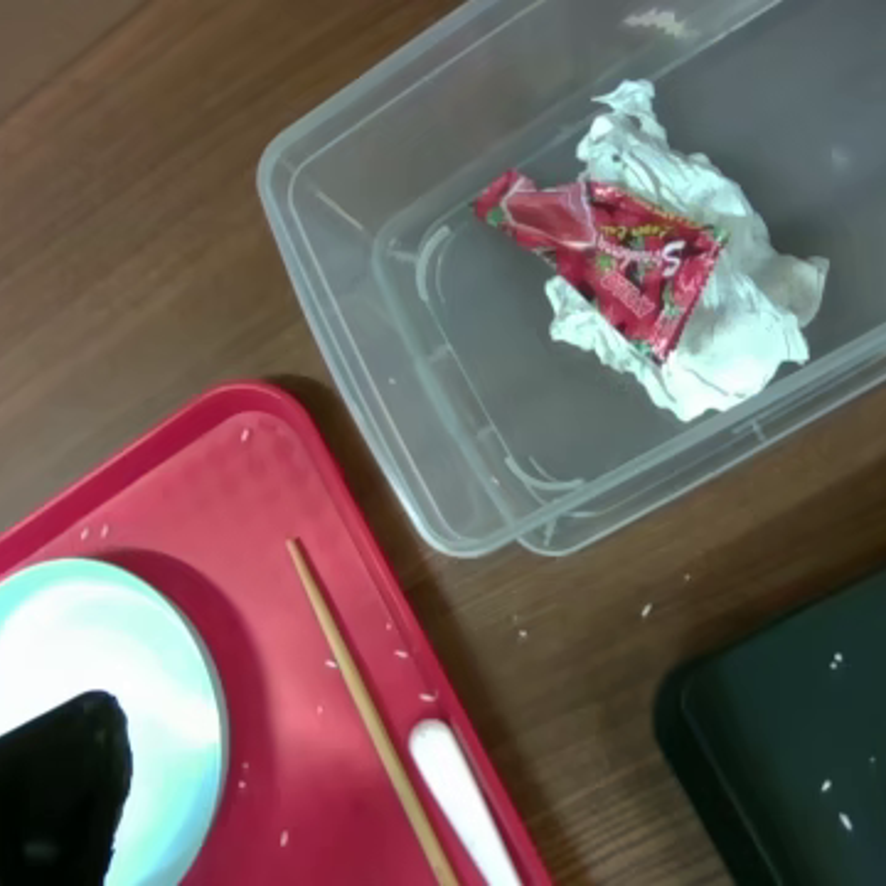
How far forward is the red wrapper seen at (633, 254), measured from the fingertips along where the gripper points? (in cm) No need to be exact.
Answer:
26 centimetres in the pointing direction.
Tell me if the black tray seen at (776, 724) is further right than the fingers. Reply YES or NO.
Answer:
YES
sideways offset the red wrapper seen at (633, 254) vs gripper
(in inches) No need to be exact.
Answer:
I'd say 2 inches to the right.
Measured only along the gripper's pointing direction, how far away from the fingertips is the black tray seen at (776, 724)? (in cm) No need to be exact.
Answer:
I'd say 18 centimetres.
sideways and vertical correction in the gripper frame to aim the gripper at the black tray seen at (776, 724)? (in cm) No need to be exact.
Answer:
Move the gripper 11 centimetres to the right and 17 centimetres down.
